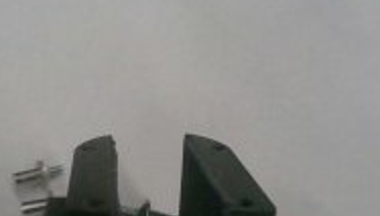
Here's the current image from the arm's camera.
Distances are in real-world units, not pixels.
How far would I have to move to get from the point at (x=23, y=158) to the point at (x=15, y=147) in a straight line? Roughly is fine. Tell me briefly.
Around 5 mm.
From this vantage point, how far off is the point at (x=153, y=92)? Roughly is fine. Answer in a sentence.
Its depth is about 159 mm.
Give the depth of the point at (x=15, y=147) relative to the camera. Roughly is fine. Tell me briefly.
147 mm, roughly.
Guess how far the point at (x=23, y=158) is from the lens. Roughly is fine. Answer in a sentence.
It's 146 mm away.
